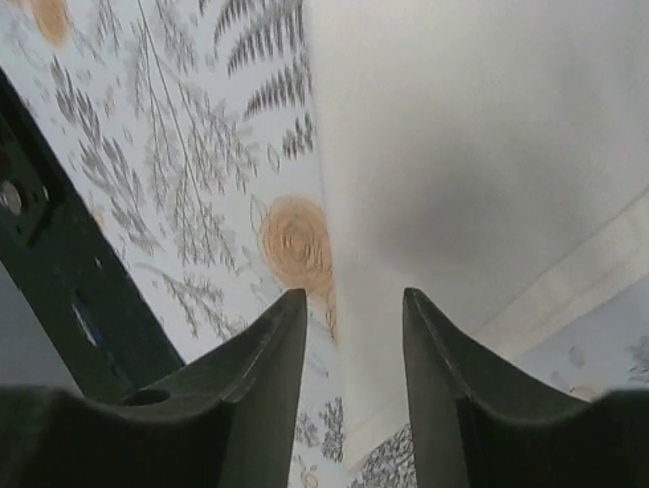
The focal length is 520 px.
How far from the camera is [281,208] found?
0.21 metres

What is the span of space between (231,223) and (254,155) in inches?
1.37

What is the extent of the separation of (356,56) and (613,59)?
3.00 inches

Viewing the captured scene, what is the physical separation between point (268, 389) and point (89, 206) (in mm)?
239

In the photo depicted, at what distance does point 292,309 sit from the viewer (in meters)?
0.12

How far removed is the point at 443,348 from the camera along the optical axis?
0.318 feet

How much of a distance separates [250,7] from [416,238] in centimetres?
10.1

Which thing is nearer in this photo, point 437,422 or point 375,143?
point 437,422

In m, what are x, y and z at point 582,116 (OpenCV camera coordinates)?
(0.068, -0.034, 0.131)

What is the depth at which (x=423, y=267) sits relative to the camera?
174mm

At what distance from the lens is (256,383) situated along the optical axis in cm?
8.2

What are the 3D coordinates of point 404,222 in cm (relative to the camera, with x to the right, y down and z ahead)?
(2.7, -0.7, 17.3)

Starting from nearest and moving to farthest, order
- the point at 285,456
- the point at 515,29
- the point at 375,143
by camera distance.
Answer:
the point at 285,456 < the point at 515,29 < the point at 375,143

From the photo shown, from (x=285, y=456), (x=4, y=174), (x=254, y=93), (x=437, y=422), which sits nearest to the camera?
(x=437, y=422)

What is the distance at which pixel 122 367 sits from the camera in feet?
1.06

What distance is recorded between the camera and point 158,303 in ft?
0.91

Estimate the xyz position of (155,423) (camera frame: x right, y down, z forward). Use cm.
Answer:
(-1.4, 1.5, 4.4)

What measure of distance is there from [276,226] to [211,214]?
37 millimetres

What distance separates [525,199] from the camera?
0.15m

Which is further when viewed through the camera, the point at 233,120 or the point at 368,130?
the point at 233,120

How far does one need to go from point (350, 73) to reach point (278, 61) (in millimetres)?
31

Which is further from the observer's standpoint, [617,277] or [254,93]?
[254,93]

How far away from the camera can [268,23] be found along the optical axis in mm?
183
